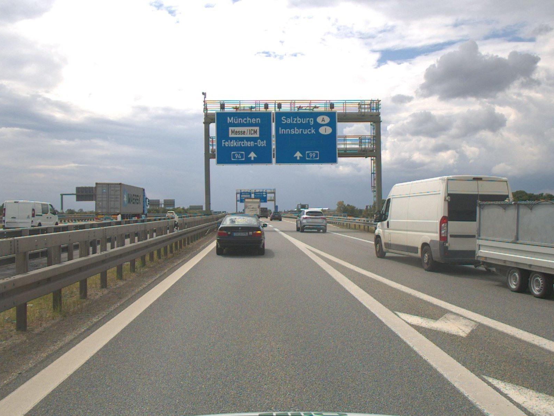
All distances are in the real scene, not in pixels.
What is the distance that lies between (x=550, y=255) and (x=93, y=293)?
8510 mm

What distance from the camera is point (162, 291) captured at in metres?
10.5

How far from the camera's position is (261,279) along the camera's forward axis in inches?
488

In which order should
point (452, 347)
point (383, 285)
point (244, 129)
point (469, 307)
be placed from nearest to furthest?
point (452, 347), point (469, 307), point (383, 285), point (244, 129)

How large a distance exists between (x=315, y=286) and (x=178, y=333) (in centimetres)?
484

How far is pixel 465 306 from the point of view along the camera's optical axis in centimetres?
913

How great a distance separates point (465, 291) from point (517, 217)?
5.95 feet

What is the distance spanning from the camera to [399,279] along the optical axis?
1270 centimetres

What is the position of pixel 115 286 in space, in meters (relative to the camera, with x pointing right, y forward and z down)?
(-3.33, 11.49, 1.53)

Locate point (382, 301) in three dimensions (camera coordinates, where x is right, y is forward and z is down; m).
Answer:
(1.80, 9.56, 1.51)

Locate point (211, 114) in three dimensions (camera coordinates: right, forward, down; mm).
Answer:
(-5477, 46889, -7514)

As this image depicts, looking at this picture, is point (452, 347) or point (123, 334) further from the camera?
point (123, 334)

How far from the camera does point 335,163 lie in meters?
47.1

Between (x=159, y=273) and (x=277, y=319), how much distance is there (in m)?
6.68

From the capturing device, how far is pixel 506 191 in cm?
1390

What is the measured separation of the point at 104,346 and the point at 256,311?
2.80 metres

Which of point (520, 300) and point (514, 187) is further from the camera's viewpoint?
point (514, 187)

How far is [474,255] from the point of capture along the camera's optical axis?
13.7m

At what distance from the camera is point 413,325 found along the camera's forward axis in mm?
7527

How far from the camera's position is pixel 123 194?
5455 centimetres

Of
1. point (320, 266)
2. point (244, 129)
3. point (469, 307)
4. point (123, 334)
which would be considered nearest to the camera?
point (123, 334)

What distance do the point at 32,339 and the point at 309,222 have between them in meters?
32.8

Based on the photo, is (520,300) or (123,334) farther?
(520,300)
